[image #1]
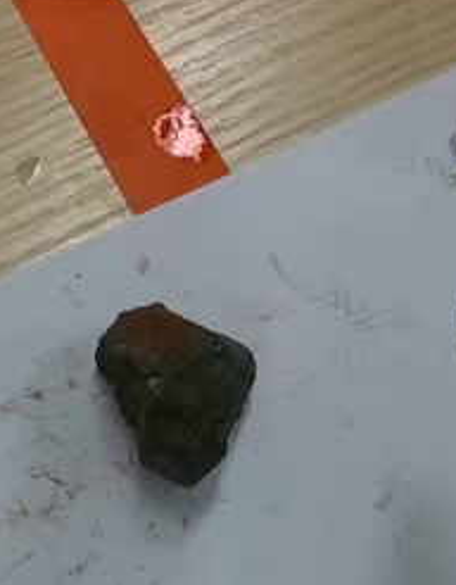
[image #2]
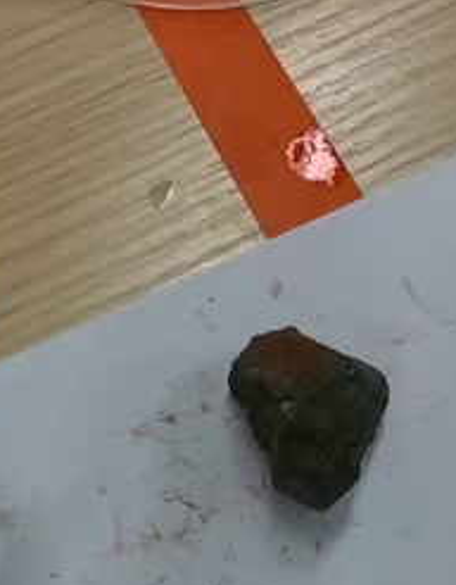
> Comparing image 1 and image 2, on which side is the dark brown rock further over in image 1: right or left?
left
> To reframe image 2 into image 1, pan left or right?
right
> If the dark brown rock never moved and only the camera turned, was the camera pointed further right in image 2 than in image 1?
no
